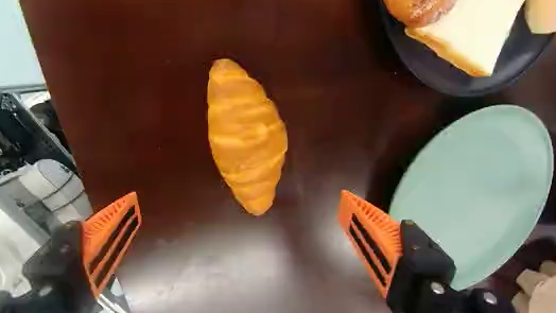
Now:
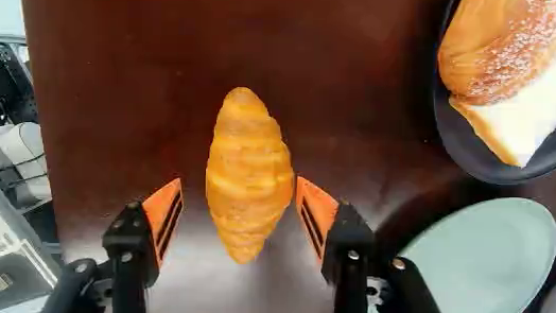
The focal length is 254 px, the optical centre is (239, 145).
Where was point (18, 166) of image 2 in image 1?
[44, 200]
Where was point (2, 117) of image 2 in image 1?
[20, 159]
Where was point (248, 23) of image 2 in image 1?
[215, 6]
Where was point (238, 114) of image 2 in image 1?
[223, 79]
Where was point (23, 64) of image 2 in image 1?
[29, 109]
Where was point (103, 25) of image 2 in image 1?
[97, 35]
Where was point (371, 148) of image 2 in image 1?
[349, 90]
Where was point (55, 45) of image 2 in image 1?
[63, 60]
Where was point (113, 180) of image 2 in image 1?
[133, 167]
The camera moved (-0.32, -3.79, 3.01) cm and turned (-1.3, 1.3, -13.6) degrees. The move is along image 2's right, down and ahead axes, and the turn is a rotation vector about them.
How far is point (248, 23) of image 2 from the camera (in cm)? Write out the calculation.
Same point in image 1: (215, 6)
Lens distortion: small
With the camera's turn undone = (215, 6) rotated by (1.3, -1.3, 13.6) degrees = (243, -4)
Shift in y = -4 - 23 = -27 px
Pixels from centre = -4 - 145 = -149 px
Depth = (focal length * move down - pixels from centre * move ahead) / shift = (254 * (-3.79) - (-149) * 3.01) / (-27) = (-962.66 - (-448.49)) / (-27) = -514.17 / (-27) = 19.0 cm
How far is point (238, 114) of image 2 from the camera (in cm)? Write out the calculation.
Same point in image 1: (223, 79)
Lens distortion: small
With the camera's turn undone = (223, 79) rotated by (1.3, -1.3, 13.6) degrees = (234, 70)
Shift in y = 70 - 114 = -44 px
Pixels from centre = 70 - 145 = -75 px
Depth = (focal length * move down - pixels from centre * move ahead) / shift = (254 * (-3.79) - (-75) * 3.01) / (-44) = (-962.66 - (-225.75)) / (-44) = -736.91 / (-44) = 16.7 cm
